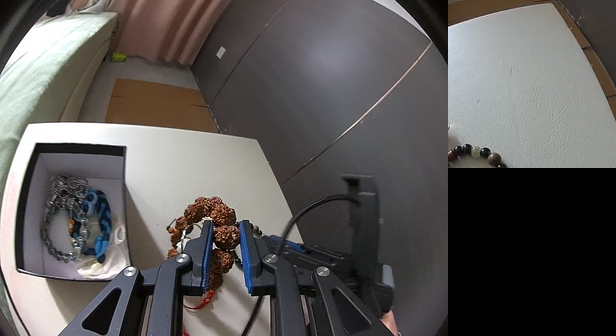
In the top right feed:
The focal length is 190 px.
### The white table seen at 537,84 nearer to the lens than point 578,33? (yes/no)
yes

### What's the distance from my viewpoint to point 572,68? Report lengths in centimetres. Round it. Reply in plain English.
The range from the camera to point 572,68 is 16 centimetres.

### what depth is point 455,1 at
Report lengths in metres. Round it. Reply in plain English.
The camera sees point 455,1 at a depth of 1.11 metres.

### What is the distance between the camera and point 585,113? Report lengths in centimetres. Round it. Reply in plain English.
In this image, the depth of point 585,113 is roughly 14 centimetres.

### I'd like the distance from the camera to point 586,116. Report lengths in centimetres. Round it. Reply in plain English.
The distance between the lens and point 586,116 is 14 centimetres.

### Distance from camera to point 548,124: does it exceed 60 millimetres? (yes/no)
yes

